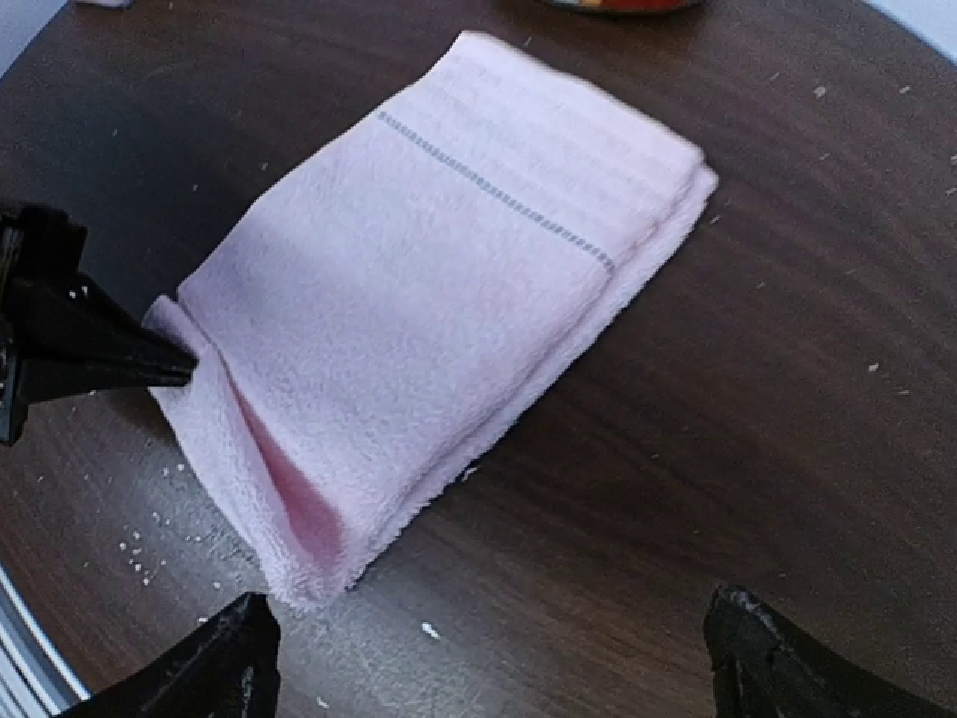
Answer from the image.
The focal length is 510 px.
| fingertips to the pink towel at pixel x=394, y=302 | 0.141 m |
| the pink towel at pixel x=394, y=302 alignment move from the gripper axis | left 0.039 m; up 0.025 m |
